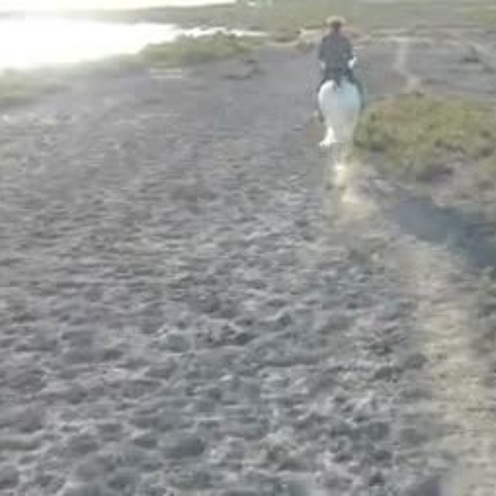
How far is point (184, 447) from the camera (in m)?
8.703
